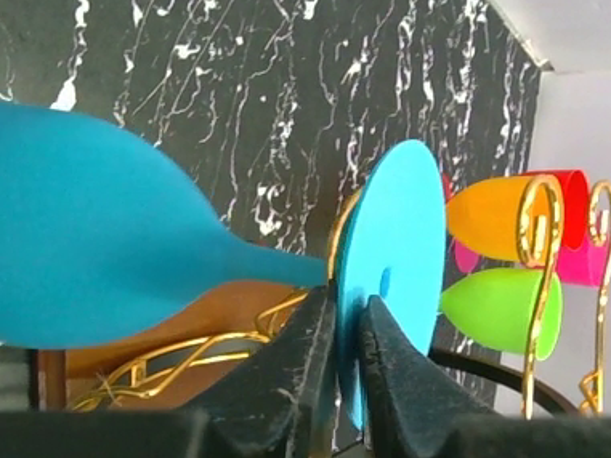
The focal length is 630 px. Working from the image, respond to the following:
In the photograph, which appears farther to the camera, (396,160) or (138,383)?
(138,383)

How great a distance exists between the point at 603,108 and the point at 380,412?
39.29 inches

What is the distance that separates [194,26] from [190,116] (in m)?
0.06

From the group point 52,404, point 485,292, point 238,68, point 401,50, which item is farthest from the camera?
point 401,50

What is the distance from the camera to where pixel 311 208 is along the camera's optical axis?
0.56 metres

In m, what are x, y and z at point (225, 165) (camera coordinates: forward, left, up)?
(0.481, 0.060, 0.048)

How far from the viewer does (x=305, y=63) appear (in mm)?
544

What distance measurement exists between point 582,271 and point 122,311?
0.61m

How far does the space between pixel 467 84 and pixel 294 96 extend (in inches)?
12.94

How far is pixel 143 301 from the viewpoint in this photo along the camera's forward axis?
0.17 m

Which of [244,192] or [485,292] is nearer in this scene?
[244,192]

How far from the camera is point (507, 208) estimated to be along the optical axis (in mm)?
547

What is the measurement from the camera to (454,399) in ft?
0.27

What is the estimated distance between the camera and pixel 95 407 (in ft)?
1.27

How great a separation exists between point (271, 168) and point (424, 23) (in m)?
0.29

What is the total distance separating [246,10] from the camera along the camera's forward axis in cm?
48.8

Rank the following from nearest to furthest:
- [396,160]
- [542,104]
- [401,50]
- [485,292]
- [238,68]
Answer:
[396,160]
[238,68]
[485,292]
[401,50]
[542,104]

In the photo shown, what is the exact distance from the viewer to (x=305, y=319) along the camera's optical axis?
0.12 meters

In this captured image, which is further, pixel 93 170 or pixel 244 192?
pixel 244 192

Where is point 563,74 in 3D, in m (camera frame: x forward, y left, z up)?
(1.000, -0.425, 0.255)

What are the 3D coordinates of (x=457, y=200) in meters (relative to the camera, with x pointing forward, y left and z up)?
(0.596, -0.147, 0.027)

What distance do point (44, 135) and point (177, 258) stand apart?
0.05m

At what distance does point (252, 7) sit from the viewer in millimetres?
494
